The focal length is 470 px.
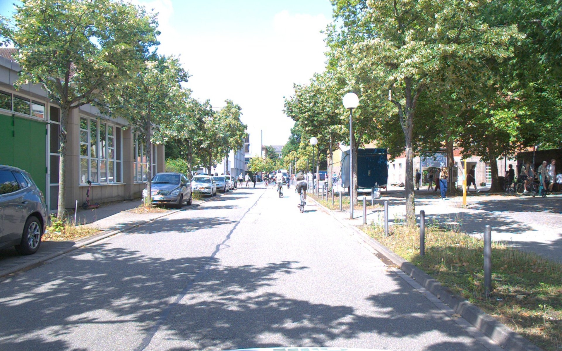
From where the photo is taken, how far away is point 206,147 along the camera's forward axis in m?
36.6

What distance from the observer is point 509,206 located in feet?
59.3

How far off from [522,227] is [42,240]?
1093cm

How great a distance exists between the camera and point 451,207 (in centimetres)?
1805

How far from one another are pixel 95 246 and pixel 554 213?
13.2 meters

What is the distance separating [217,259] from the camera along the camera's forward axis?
8792mm

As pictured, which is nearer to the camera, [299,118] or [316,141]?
[299,118]

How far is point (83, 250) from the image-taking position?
10.1m

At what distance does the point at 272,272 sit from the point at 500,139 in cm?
3409

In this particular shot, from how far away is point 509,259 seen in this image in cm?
754

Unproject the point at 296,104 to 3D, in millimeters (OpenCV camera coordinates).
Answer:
(688, -4067, 29666)

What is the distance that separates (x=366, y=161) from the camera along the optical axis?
106 ft

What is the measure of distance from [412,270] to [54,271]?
19.1ft

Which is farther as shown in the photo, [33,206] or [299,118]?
[299,118]

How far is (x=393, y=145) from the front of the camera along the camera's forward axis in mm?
32746

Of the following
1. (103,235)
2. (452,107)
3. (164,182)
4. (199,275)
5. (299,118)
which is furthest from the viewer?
(299,118)

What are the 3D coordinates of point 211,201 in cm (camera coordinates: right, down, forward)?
(-455, 167, 2889)

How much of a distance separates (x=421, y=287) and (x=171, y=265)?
13.6ft

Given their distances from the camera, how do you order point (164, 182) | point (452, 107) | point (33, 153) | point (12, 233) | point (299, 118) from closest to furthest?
point (12, 233) → point (33, 153) → point (164, 182) → point (452, 107) → point (299, 118)

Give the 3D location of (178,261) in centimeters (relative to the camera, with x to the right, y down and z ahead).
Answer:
(-192, 151, 842)

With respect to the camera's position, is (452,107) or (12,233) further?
(452,107)

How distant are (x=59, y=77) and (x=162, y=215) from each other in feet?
28.6

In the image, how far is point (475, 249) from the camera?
28.1ft
